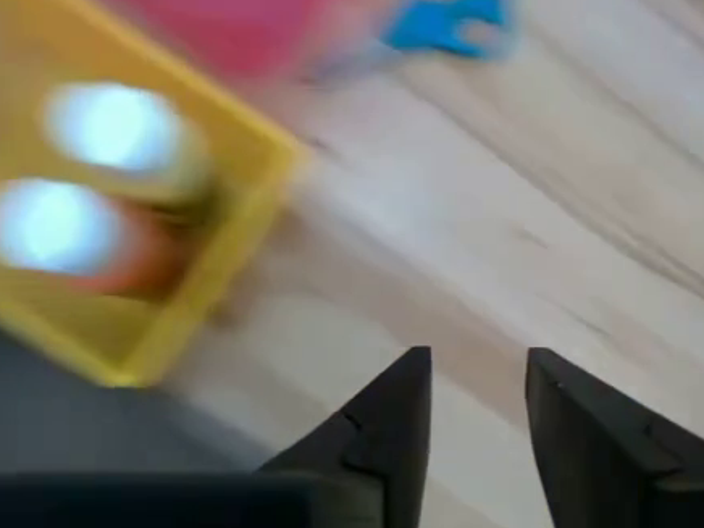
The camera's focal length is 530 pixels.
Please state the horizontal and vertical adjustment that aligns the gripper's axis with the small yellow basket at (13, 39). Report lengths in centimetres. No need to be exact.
Left 20 cm, then up 7 cm.
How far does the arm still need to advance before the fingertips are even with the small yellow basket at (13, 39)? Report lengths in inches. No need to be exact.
6 in.
